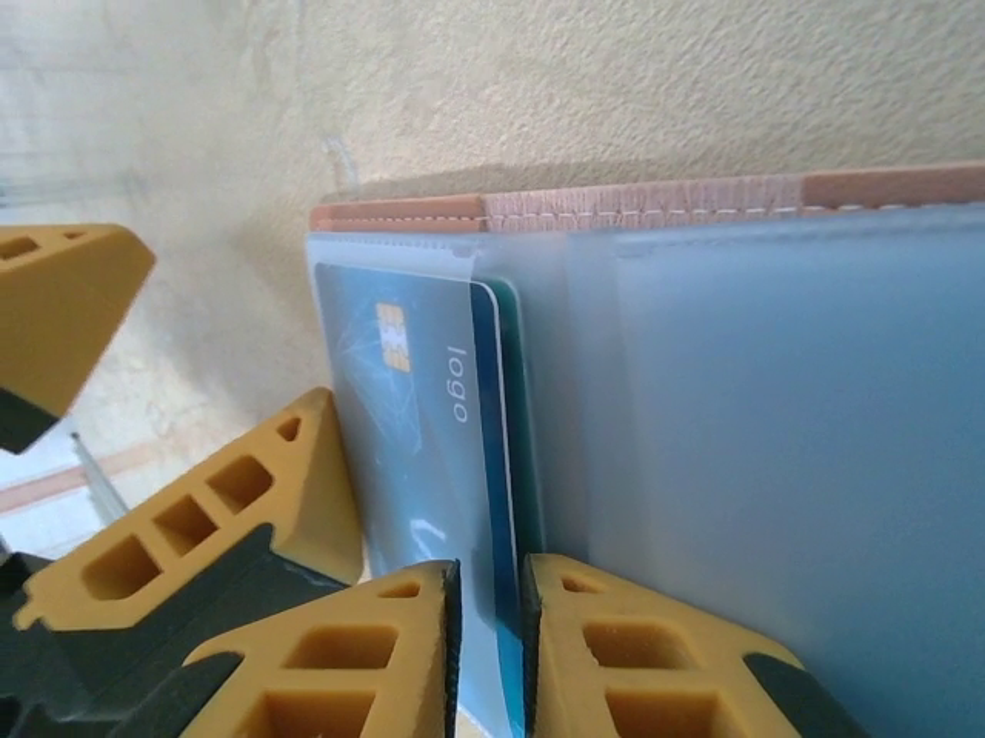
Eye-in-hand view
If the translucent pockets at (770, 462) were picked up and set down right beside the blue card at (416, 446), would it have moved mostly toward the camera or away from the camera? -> Away from the camera
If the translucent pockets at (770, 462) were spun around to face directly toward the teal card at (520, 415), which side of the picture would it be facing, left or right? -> Left
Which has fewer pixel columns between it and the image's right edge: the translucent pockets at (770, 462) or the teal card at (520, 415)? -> The translucent pockets
